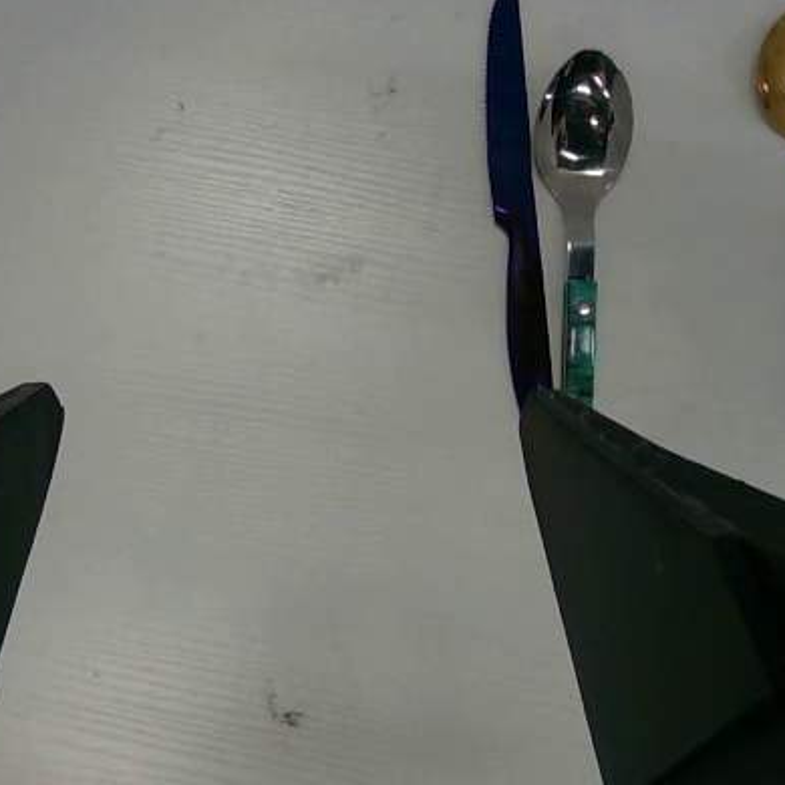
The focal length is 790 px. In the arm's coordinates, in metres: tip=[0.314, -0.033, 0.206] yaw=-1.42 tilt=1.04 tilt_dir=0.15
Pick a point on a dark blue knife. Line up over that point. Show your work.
Dark blue knife: pixel (508, 75)
Going straight down, the gripper lands at: (307, 423)
Error right in the image ~ 0.089 m
Error up in the image ~ 0.153 m
Image right, in the arm's axes = (cos(yaw), sin(yaw)) = (cos(-1.42), sin(-1.42)) = (0.150, -0.989)
Image up, in the arm's axes = (-sin(yaw), cos(yaw)) = (0.989, 0.150)
Move = error right * image right + error up * image up = 0.089 * (0.150, -0.989) + 0.153 * (0.989, 0.150) = (0.165, -0.065) m
Goal = tip + move = (0.314, -0.033) + (0.165, -0.065) = (0.479, -0.098) m
Length of the move = sqrt(0.165**2 + (-0.065)**2) = 0.177 m
Lined up already (within 0.02 m)? 0.177 >= 0.02, so no
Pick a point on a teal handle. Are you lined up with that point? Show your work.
Teal handle: pixel (582, 290)
Going straight down, the gripper lands at: (307, 423)
Error right in the image ~ 0.116 m
Error up in the image ~ 0.055 m
Image right, in the arm's axes = (cos(yaw), sin(yaw)) = (cos(-1.42), sin(-1.42)) = (0.150, -0.989)
Image up, in the arm's axes = (-sin(yaw), cos(yaw)) = (0.989, 0.150)
Move = error right * image right + error up * image up = 0.116 * (0.150, -0.989) + 0.055 * (0.989, 0.150) = (0.072, -0.106) m
Goal = tip + move = (0.314, -0.033) + (0.072, -0.106) = (0.386, -0.139) m
Length of the move = sqrt(0.072**2 + (-0.106)**2) = 0.128 m
Lined up (within 0.02 m)? 0.128 >= 0.02, so no
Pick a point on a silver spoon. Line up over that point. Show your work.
Silver spoon: pixel (588, 111)
Going straight down, the gripper lands at: (307, 423)
Error right in the image ~ 0.116 m
Error up in the image ~ 0.127 m
Image right, in the arm's axes = (cos(yaw), sin(yaw)) = (cos(-1.42), sin(-1.42)) = (0.150, -0.989)
Image up, in the arm's axes = (-sin(yaw), cos(yaw)) = (0.989, 0.150)
Move = error right * image right + error up * image up = 0.116 * (0.150, -0.989) + 0.127 * (0.989, 0.150) = (0.143, -0.096) m
Goal = tip + move = (0.314, -0.033) + (0.143, -0.096) = (0.457, -0.129) m
Length of the move = sqrt(0.143**2 + (-0.096)**2) = 0.172 m
Lined up already (within 0.02 m)? 0.172 >= 0.02, so no
